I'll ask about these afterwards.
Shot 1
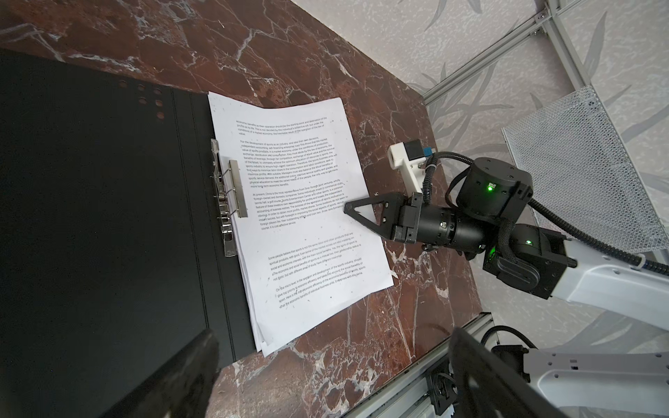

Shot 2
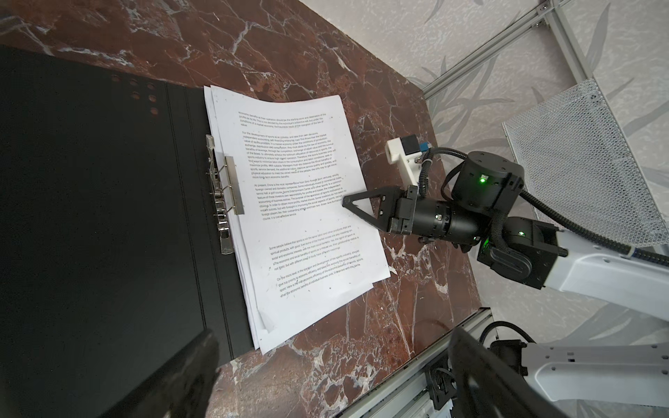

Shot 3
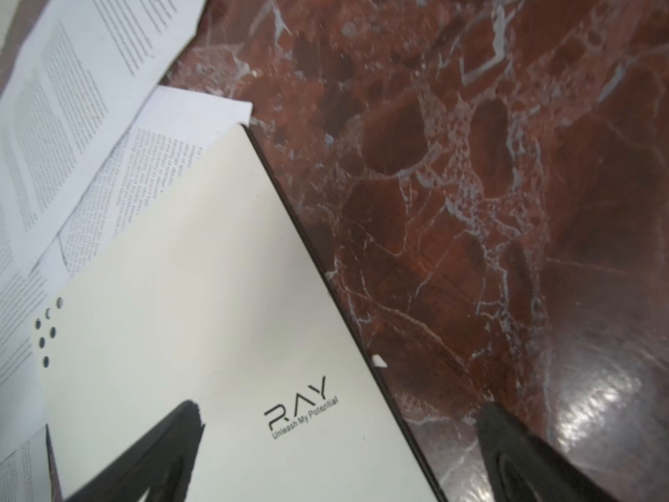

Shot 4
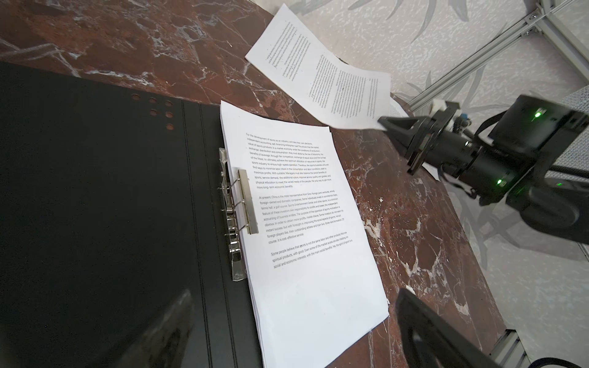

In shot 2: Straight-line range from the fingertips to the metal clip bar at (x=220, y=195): 23.9 cm.
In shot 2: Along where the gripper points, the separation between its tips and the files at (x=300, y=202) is 26.3 cm.
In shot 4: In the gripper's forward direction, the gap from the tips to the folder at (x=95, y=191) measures 9.1 cm.
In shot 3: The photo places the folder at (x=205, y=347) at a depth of 17.6 cm.
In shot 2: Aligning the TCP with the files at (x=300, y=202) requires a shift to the left.
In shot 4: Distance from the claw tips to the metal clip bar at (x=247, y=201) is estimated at 13.9 cm.
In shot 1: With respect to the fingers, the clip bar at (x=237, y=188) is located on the left.
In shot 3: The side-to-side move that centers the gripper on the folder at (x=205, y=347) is 8.0 cm to the left.
